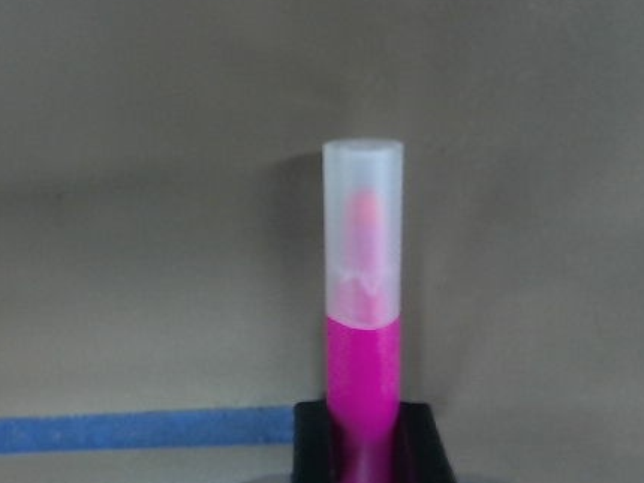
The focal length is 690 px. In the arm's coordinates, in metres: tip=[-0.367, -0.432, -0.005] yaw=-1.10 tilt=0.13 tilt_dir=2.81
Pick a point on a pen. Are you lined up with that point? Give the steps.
Pen: at (360, 285)
Spot straight below the gripper: (361, 445)
Offset right in the image ≈ 0.001 m
Offset up in the image ≈ 0.043 m
Image right, in the arm's axes = (cos(yaw), sin(yaw)) = (cos(-1.10), sin(-1.10)) = (0.454, -0.891)
Image up, in the arm's axes = (-sin(yaw), cos(yaw)) = (0.891, 0.454)
Move = offset right · image right + offset up · image up = 0.001 · (0.454, -0.891) + 0.043 · (0.891, 0.454) = (0.039, 0.019) m
Target = tip + move = (-0.367, -0.432) + (0.039, 0.019) = (-0.328, -0.413) m
Length of the move = √(0.039² + 0.019²) = 0.043 m
Lined up (within 0.02 m)? 0.043 ≥ 0.02, so no
